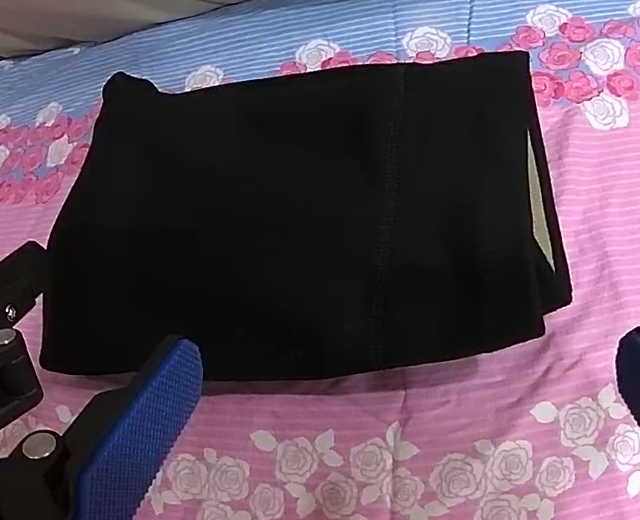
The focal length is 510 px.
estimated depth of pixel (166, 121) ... 32.1 centimetres.
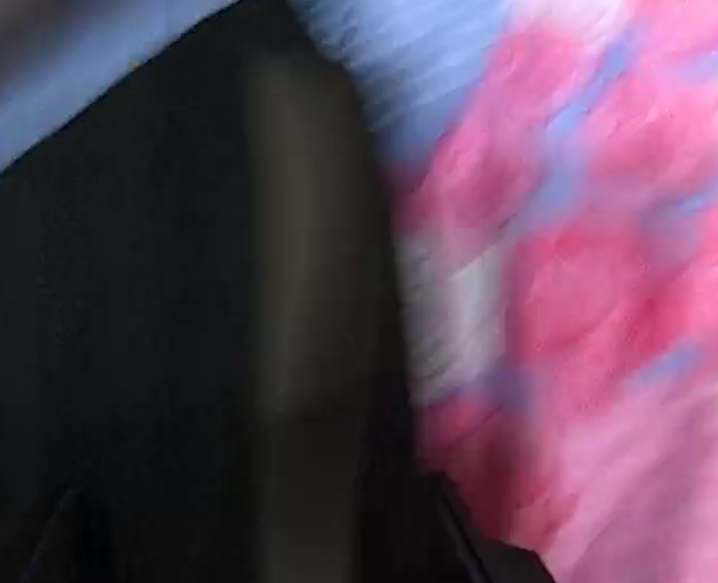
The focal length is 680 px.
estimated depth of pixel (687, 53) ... 10.4 centimetres.
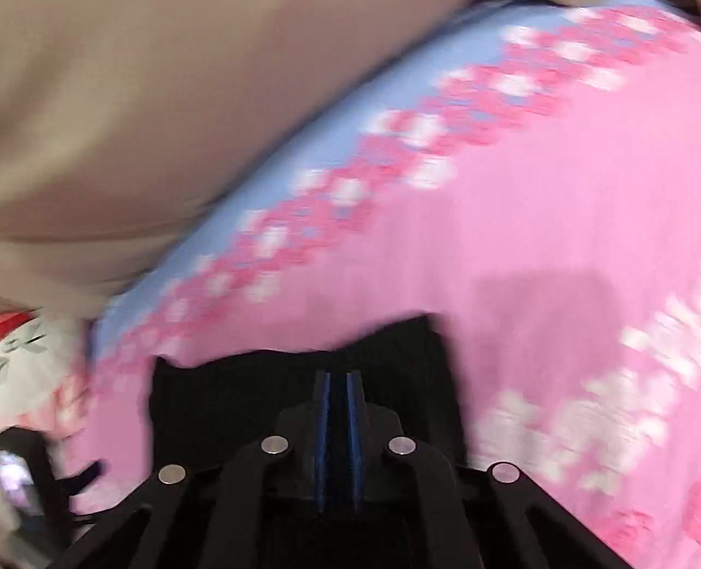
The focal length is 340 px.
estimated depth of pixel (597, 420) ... 11.7 centimetres.
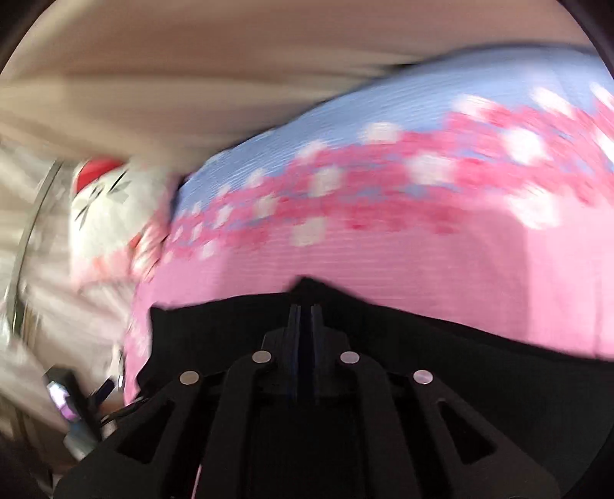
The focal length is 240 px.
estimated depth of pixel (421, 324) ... 14.4 centimetres.
